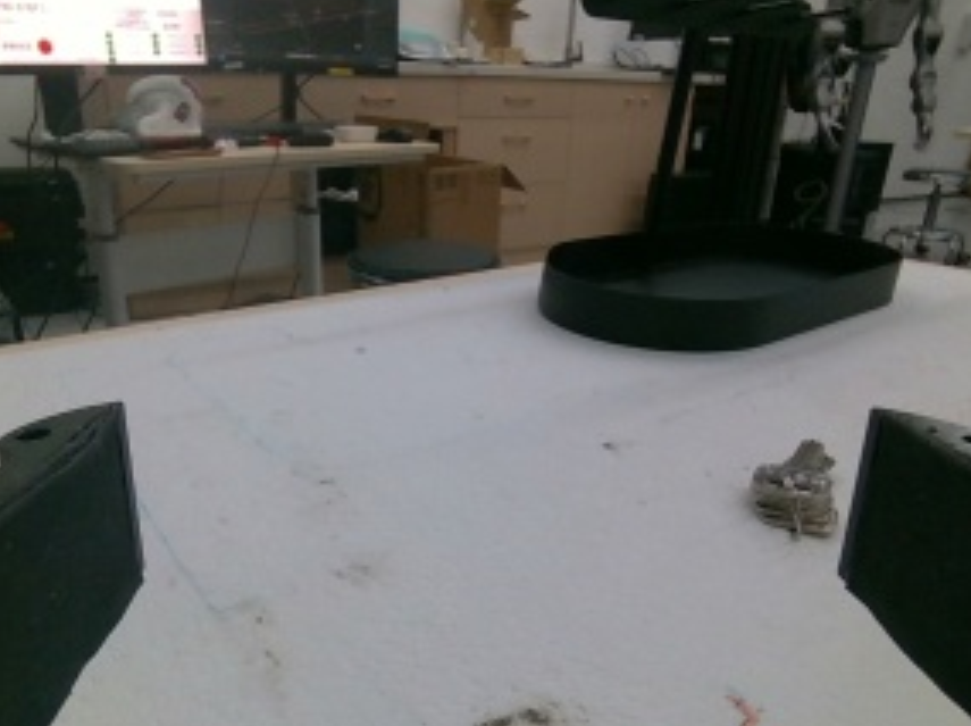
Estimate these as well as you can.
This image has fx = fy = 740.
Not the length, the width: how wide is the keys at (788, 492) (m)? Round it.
roughly 0.03 m

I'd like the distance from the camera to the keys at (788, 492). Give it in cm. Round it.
roughly 25 cm

